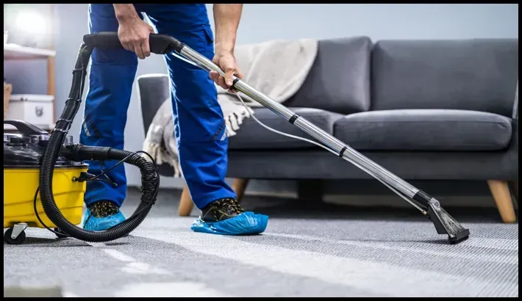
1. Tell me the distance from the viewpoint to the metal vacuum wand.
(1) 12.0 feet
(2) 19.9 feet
1
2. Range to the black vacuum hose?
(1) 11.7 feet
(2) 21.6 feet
1
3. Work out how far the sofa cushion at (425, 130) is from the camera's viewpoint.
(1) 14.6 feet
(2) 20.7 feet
1
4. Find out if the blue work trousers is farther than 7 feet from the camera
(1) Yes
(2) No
1
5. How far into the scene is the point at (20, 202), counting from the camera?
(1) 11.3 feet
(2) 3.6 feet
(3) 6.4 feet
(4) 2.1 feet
1
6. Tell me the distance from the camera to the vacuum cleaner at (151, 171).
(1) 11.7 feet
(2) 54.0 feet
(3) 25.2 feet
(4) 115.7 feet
1
